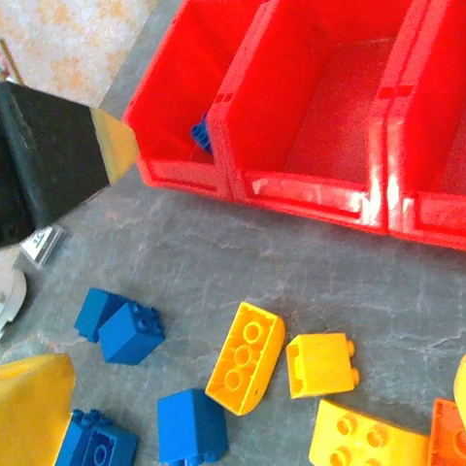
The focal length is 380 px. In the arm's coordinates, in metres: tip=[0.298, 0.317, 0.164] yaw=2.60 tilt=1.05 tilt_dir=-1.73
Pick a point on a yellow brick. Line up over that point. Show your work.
Yellow brick: at (316, 356)
Where the gripper would land: (414, 402)
Error right in the image ≈ -0.044 m
Error up in the image ≈ 0.024 m
Image right, in the arm's axes = (cos(yaw), sin(yaw)) = (cos(2.60), sin(2.60)) = (-0.857, 0.516)
Image up, in the arm's axes = (-sin(yaw), cos(yaw)) = (-0.516, -0.857)
Move = error right × image right + error up × image up = -0.044 × (-0.857, 0.516) + 0.024 × (-0.516, -0.857) = (0.025, -0.043) m
Goal = tip + move = (0.298, 0.317) + (0.025, -0.043) = (0.323, 0.274) m
Distance to move = √(0.025² + (-0.043)²) = 0.050 m
Lined up before the move (within 0.02 m)? 0.050 ≥ 0.02, so no
